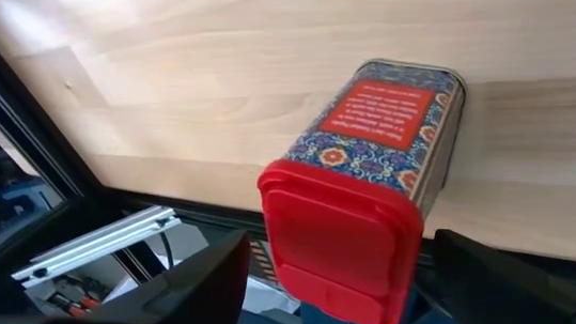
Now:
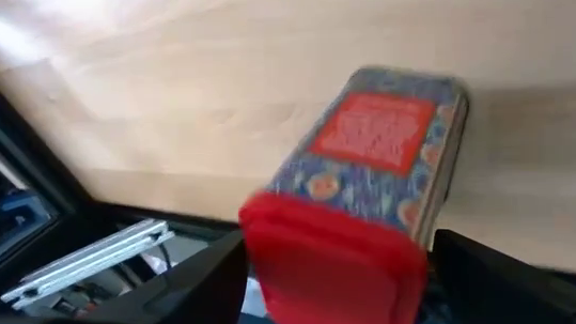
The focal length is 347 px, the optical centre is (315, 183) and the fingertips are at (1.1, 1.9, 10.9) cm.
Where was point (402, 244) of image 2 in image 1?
[402, 204]
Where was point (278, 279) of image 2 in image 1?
[290, 240]
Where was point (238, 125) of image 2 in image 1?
[250, 113]
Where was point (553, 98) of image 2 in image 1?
[545, 91]
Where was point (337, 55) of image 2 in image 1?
[346, 49]
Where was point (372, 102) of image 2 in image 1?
[377, 89]
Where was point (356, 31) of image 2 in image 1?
[365, 28]
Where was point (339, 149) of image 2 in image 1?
[347, 127]
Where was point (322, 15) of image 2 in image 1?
[334, 12]
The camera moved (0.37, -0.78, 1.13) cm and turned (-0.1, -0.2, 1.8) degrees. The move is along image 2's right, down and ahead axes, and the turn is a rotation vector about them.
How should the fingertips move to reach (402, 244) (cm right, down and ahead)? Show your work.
In image 1: (402, 204)
Lens distortion: small
With the camera's turn undone = (402, 204) rotated by (0.1, 0.2, -1.8) degrees = (404, 201)
Parallax in y = 201 − 244 = -43 px
Pixels from centre = 201 − 183 = 18 px
Depth = (focal length × move down − pixels from centre × move ahead) / parallax = (347 × (-0.78) − 18 × 1.13) / (-43) = (-270.66 − 20.34) / (-43) = -291 / (-43) = 6.8 cm
Right of the camera = (x − centre x) × depth / focal length = (402 − 315) × 6.8 / 347 = 1.7 cm
Down from the camera = (y − centre y) × depth / focal length = (244 − 183) × 6.8 / 347 = 1.2 cm
Offset = (right, down, depth) − fingertips = (1.7, 1.2, 6.8) − (1.1, 1.9, 10.9) = (0.6, -0.7, -4.1) cm
Is that point where the fingertips would close? no
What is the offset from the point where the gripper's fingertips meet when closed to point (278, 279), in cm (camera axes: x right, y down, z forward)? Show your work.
In image 1: (290, 240)
Lens distortion: small
With the camera's turn undone = (290, 240) rotated by (0.1, 0.2, -1.8) degrees = (293, 240)
Parallax in y = 240 − 279 = -39 px
Pixels from centre = 240 − 183 = 57 px
Depth = (focal length × move down − pixels from centre × move ahead) / parallax = (347 × (-0.78) − 57 × 1.13) / (-39) = (-270.66 − 64.41) / (-39) = -335.07 / (-39) = 8.6 cm
Right of the camera = (x − centre x) × depth / focal length = (278 − 315) × 8.6 / 347 = -0.9 cm
Down from the camera = (y − centre y) × depth / focal length = (279 − 183) × 8.6 / 347 = 2.4 cm
Offset = (right, down, depth) − fingertips = (-0.9, 2.4, 8.6) − (1.1, 1.9, 10.9) = (-2.0, 0.5, -2.3) cm
Is that point where the fingertips would close? yes
